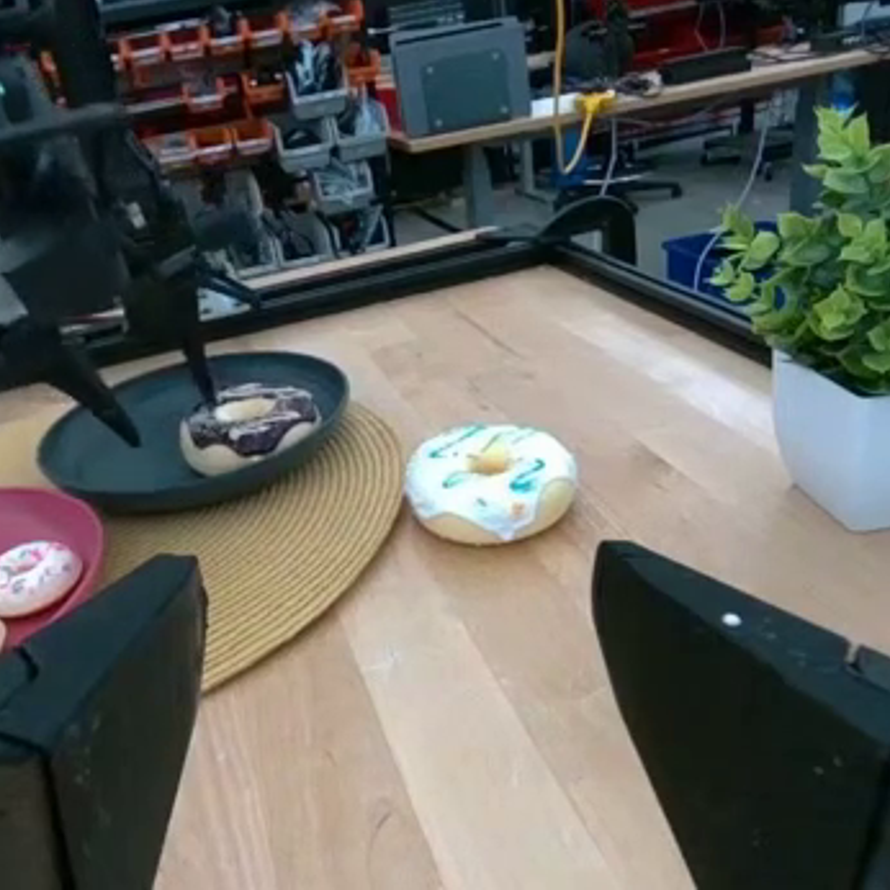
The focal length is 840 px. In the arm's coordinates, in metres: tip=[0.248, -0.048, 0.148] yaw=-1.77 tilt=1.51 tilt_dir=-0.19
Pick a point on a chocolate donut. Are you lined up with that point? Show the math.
Chocolate donut: at (245, 425)
Where the gripper would land if it went straight down: below the picture
Offset right in the picture ≈ -0.073 m
Offset up in the picture ≈ 0.329 m
Picture right, in the arm's axes = (cos(yaw), sin(yaw)) = (cos(-1.77), sin(-1.77)) = (-0.198, -0.980)
Picture up, in the arm's axes = (-sin(yaw), cos(yaw)) = (0.980, -0.198)
Move = offset right * picture right + offset up * picture up = -0.073 * (-0.198, -0.980) + 0.329 * (0.980, -0.198) = (0.337, 0.006) m
New position = tip + move = (0.248, -0.048) + (0.337, 0.006) = (0.585, -0.042) m
Length of the move = sqrt(0.337^2 + 0.006^2) = 0.337 m
Lined up (within 0.02 m)? 0.337 >= 0.02, so no
